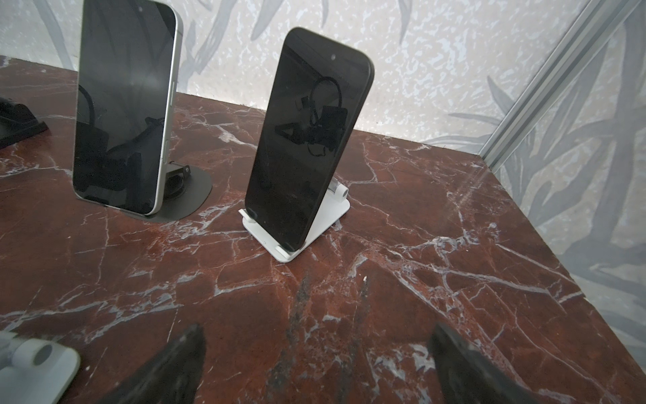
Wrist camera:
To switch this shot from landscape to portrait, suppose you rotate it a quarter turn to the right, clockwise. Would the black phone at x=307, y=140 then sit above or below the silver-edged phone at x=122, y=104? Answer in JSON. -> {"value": "below"}
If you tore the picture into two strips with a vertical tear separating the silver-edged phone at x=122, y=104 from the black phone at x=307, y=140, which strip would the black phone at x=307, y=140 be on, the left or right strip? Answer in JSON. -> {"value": "right"}
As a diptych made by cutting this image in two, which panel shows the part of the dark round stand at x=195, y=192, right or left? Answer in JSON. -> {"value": "left"}
